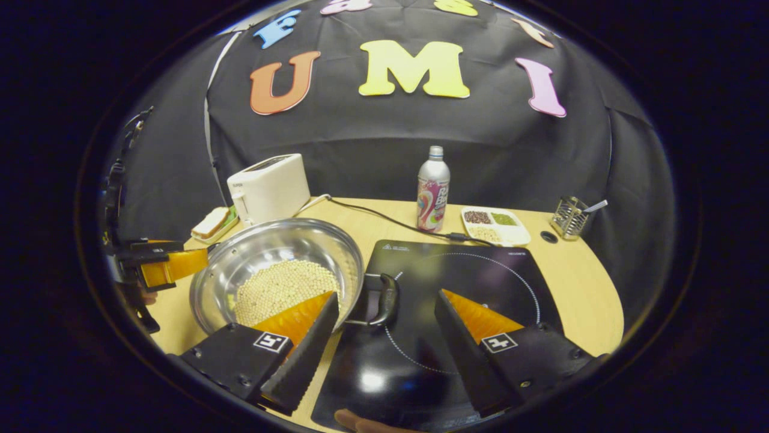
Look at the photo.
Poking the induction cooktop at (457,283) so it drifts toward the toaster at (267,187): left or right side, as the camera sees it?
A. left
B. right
B

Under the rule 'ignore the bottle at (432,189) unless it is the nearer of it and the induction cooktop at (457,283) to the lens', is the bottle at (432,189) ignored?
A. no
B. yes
B

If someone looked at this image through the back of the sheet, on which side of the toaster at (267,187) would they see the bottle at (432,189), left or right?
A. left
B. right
A

